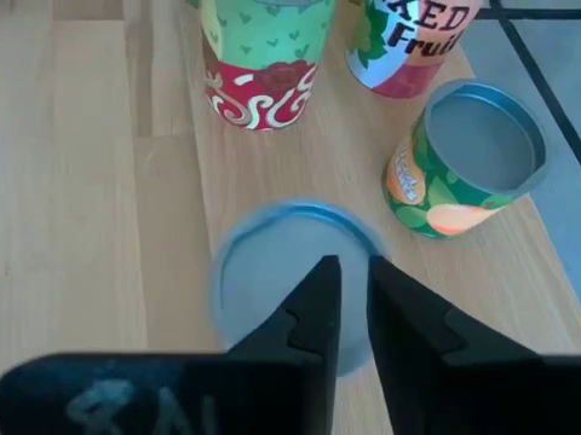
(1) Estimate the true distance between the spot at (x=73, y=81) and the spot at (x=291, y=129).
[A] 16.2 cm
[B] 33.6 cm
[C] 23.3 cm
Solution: A
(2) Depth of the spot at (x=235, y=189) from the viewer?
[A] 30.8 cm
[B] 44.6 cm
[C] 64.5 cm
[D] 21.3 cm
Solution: D
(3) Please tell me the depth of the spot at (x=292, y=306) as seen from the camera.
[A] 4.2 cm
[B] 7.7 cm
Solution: B
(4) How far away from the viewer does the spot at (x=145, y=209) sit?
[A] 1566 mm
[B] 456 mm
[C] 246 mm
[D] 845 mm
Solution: C
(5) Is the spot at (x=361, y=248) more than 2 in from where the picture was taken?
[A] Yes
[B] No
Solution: A
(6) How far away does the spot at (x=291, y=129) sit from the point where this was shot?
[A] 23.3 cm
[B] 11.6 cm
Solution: A
